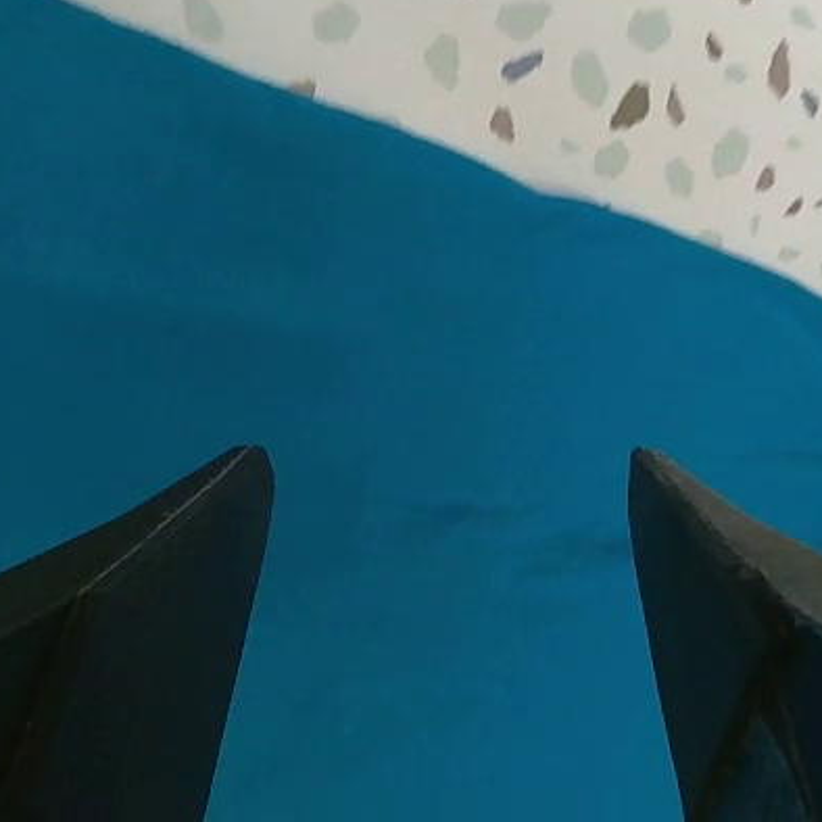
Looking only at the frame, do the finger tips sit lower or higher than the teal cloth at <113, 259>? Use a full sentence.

The finger tips are lower in the frame.

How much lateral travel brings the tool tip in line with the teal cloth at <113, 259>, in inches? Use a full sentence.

Relative to the jaws, the side-to-side position of the teal cloth at <113, 259> is 3.6 in to the left.

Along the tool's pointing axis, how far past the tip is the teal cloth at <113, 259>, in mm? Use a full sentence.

Along the gripper's pointing direction, the teal cloth at <113, 259> lies ahead of the fingertips by 75 mm.

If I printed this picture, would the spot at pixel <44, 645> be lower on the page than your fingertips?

Yes.

